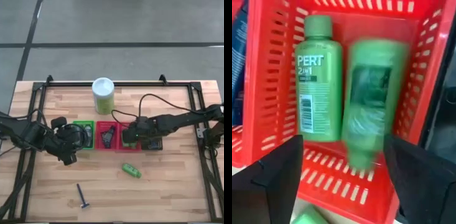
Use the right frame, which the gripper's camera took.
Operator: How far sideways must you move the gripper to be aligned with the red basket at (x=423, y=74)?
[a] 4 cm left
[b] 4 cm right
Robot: b
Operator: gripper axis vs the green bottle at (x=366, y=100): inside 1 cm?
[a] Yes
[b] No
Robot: b
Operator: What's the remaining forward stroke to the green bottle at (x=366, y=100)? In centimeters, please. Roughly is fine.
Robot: 4 cm
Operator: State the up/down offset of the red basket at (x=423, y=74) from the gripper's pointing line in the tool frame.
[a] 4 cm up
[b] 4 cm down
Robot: a
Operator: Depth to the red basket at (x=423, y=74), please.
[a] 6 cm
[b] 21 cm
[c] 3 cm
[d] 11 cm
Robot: d
